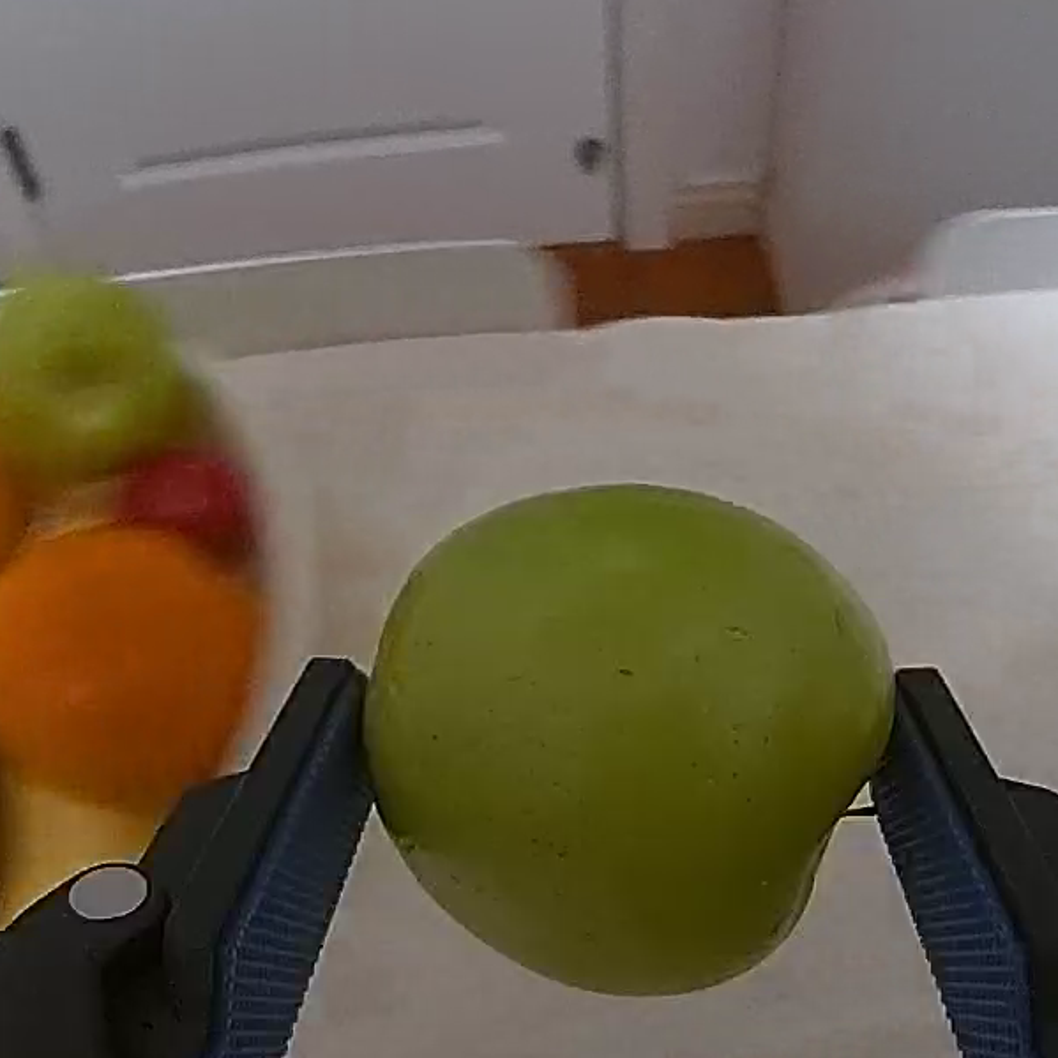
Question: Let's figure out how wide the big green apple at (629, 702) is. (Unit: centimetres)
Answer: 4.8 cm.

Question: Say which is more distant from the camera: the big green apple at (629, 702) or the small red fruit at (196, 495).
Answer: The small red fruit.

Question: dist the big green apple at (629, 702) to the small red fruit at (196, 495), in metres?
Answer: 0.170 m.

